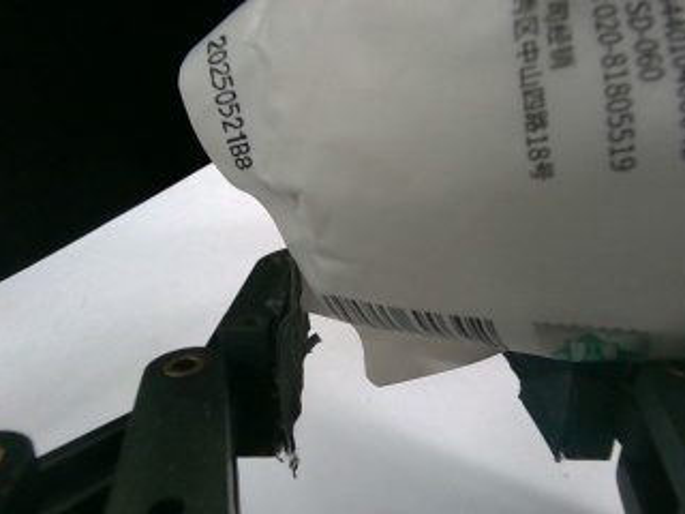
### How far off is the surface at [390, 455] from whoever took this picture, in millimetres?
170 mm.

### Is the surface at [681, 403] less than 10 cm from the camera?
yes

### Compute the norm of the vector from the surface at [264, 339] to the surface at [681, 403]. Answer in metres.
roughly 0.061 m

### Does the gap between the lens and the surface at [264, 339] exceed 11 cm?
no

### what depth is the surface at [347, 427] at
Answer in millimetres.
Its depth is about 184 mm.

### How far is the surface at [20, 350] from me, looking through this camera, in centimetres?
28.1 cm, roughly.

